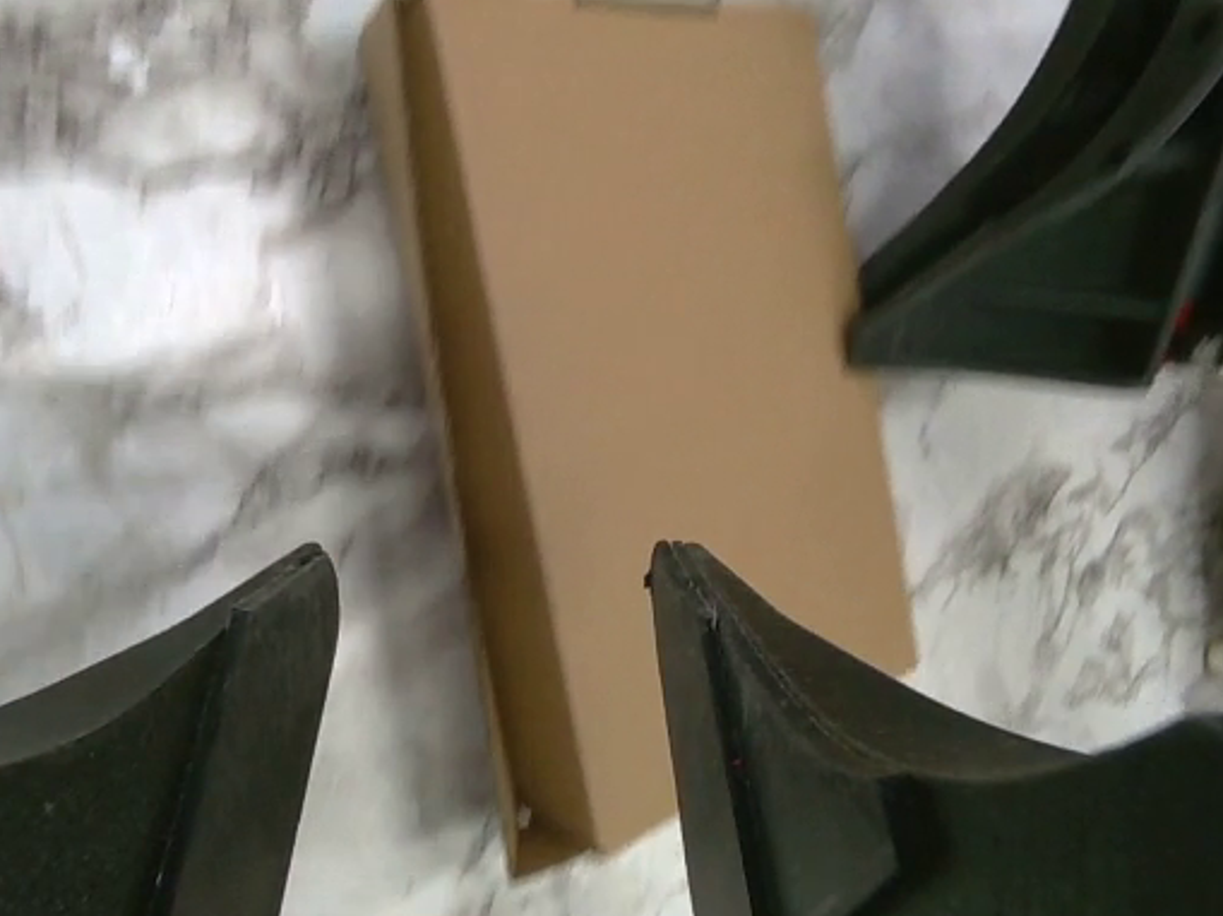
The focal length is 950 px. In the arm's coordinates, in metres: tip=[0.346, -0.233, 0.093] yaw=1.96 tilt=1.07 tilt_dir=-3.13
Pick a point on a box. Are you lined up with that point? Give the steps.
Box: at (630, 258)
Going straight down, the gripper lands at: (311, 550)
Error right in the picture: about 0.064 m
Error up in the picture: about 0.069 m
Picture right, in the arm's axes = (cos(yaw), sin(yaw)) = (cos(1.96), sin(1.96)) = (-0.379, 0.925)
Picture up, in the arm's axes = (-sin(yaw), cos(yaw)) = (-0.925, -0.379)
Move = error right * picture right + error up * picture up = 0.064 * (-0.379, 0.925) + 0.069 * (-0.925, -0.379) = (-0.088, 0.033) m
Target = tip + move = (0.346, -0.233) + (-0.088, 0.033) = (0.258, -0.200) m
Distance to move = sqrt((-0.088)^2 + 0.033^2) = 0.094 m
Lined up (within 0.02 m)? 0.094 >= 0.02, so no
